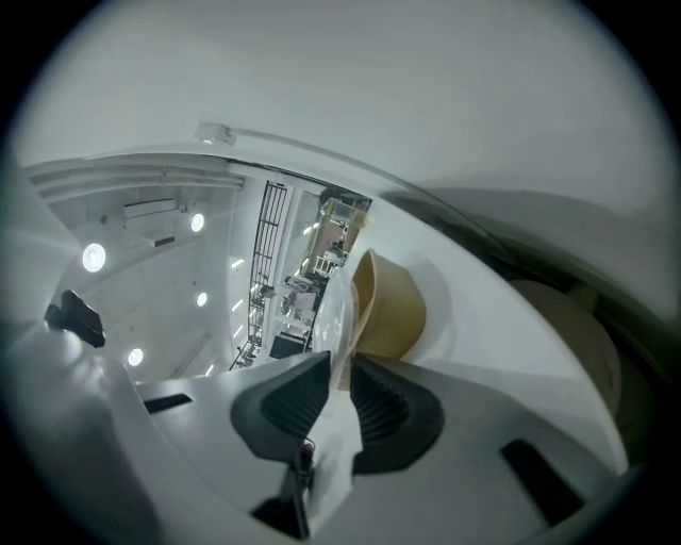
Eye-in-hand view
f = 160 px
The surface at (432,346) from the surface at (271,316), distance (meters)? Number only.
6.35
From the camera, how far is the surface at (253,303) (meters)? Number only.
5.66
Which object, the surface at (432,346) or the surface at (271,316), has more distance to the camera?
surface at (271,316)
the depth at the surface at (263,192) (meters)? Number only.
4.26
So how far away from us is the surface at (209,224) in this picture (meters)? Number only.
3.77
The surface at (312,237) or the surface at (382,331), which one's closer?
surface at (382,331)
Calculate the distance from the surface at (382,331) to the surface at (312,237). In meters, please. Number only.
5.49
